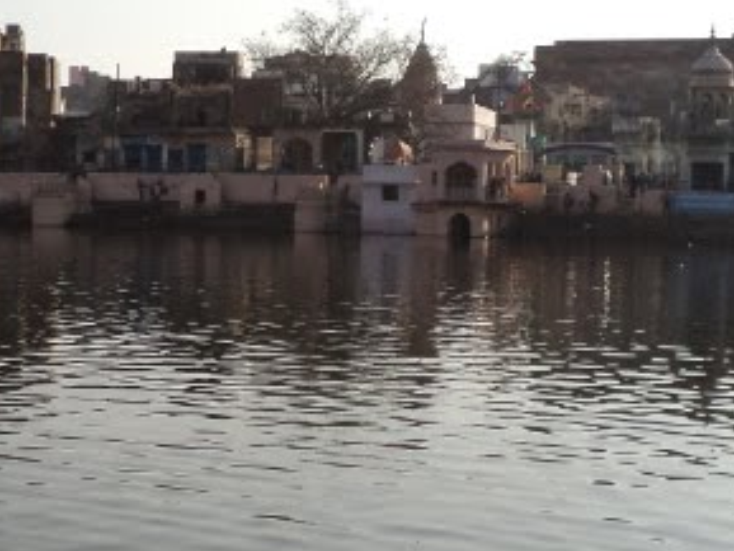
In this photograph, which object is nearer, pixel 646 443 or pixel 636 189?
pixel 646 443

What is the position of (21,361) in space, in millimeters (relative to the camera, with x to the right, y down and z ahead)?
(-5214, 1309, 23812)

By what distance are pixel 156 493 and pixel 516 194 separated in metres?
64.1

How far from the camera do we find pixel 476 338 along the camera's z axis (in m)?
29.5

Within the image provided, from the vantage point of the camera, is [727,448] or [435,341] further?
[435,341]

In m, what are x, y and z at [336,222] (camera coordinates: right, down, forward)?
(-1.49, -2.58, 77.29)

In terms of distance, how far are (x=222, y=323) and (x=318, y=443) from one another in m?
14.1

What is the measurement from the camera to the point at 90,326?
29.9m

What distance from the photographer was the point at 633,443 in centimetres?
1791

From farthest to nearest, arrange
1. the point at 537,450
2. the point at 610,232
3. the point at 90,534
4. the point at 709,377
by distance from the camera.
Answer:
the point at 610,232 → the point at 709,377 → the point at 537,450 → the point at 90,534

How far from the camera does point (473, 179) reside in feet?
240

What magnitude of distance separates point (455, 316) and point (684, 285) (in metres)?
13.7

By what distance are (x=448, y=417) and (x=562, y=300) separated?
67.0 feet

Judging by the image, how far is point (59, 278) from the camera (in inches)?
1732

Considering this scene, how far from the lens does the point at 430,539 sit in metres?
12.8

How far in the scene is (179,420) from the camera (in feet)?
60.3

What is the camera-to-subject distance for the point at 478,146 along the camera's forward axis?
2852 inches

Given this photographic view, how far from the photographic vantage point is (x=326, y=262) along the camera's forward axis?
55.3m

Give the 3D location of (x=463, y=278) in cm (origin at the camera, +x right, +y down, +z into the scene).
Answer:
(286, 7, 4819)

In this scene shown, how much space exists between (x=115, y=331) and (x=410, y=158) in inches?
2023

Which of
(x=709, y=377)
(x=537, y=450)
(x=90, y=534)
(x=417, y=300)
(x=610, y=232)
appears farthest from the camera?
(x=610, y=232)

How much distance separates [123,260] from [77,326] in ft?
78.8

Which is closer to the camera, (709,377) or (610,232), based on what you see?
(709,377)
